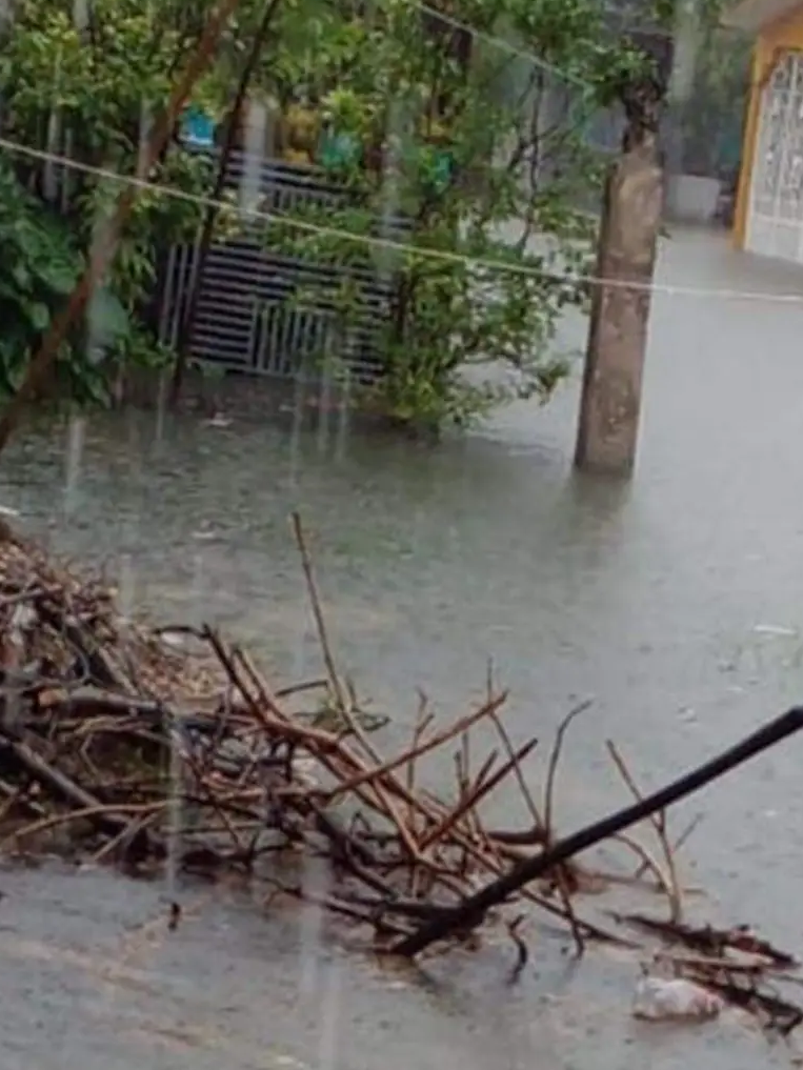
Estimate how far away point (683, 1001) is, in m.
4.879
